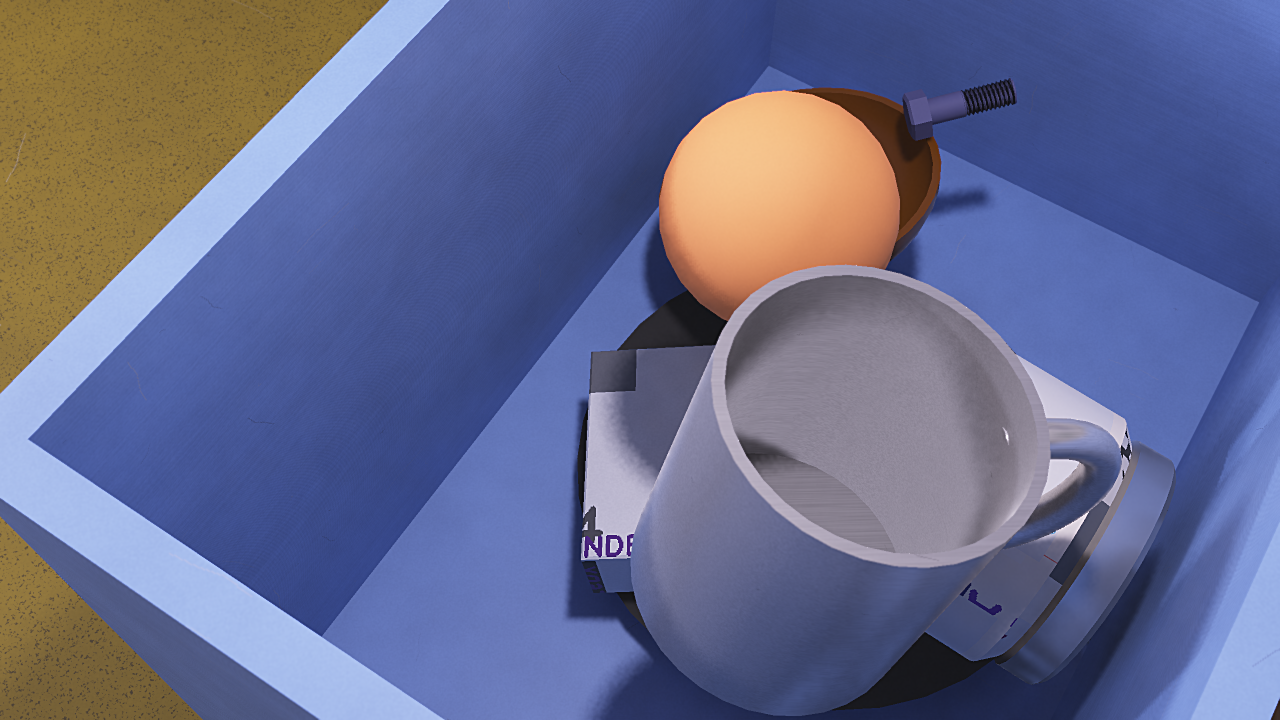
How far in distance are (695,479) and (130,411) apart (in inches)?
5.30

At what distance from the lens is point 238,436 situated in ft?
1.25

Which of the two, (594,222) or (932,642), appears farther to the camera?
(594,222)

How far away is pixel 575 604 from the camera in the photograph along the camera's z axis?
0.51 metres

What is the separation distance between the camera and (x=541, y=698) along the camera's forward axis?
0.49 meters

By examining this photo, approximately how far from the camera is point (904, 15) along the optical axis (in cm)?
56.5

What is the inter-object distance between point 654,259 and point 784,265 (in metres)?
0.23

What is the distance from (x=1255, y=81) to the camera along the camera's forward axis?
0.49 meters

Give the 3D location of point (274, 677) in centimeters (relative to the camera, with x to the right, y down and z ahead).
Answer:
(-7.2, 6.3, 27.5)

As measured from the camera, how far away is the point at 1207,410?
54.2 centimetres

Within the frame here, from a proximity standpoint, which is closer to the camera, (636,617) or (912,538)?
(912,538)

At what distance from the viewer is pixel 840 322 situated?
343mm

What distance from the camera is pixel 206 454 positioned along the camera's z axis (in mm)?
370

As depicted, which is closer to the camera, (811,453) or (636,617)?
(811,453)

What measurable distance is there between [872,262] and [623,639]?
0.642 feet

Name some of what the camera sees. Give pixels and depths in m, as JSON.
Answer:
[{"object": "ball", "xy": [775, 197], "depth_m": 0.356}, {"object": "mug", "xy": [862, 460], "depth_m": 0.383}]

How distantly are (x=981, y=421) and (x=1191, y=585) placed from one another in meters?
0.07

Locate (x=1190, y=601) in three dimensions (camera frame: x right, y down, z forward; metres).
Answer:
(0.136, 0.060, 0.345)
